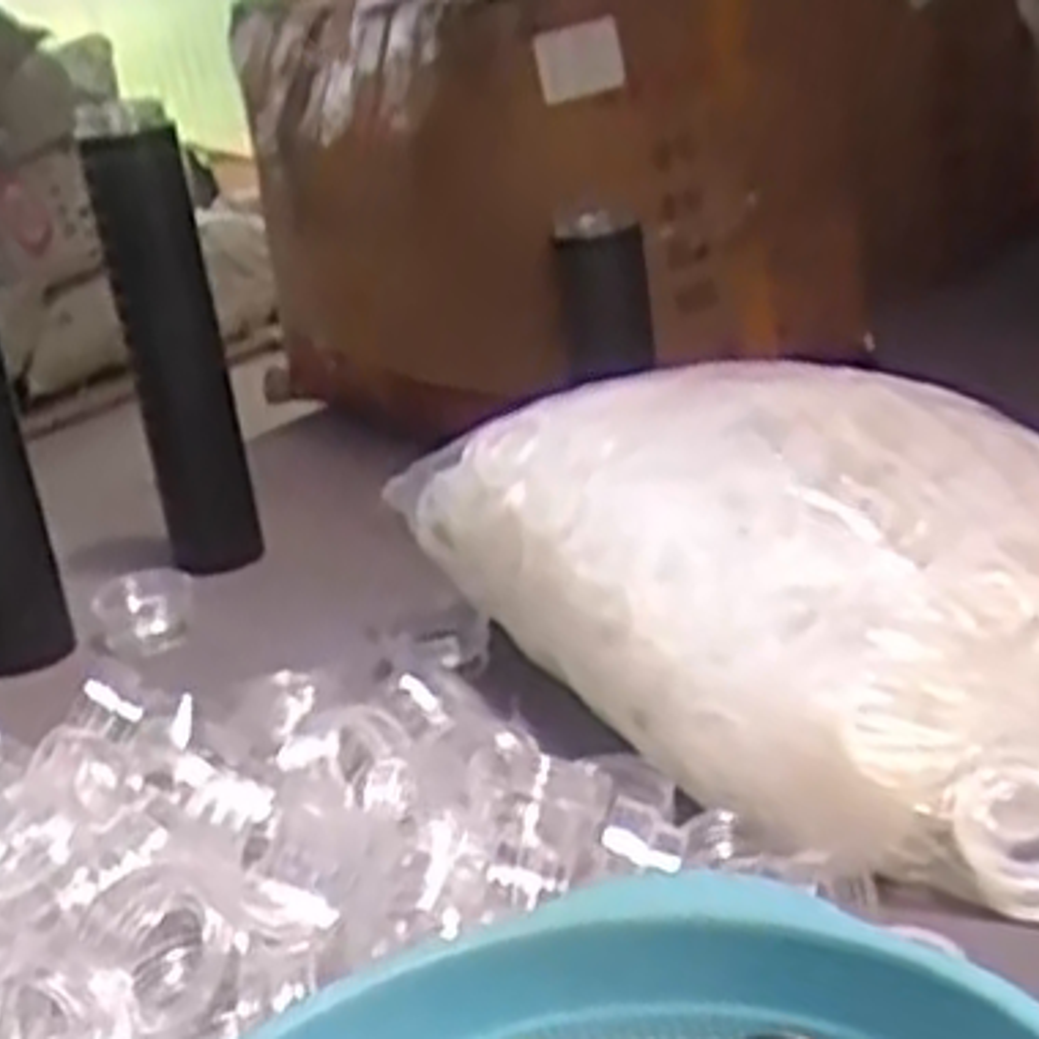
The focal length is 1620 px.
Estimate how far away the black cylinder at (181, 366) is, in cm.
118.9
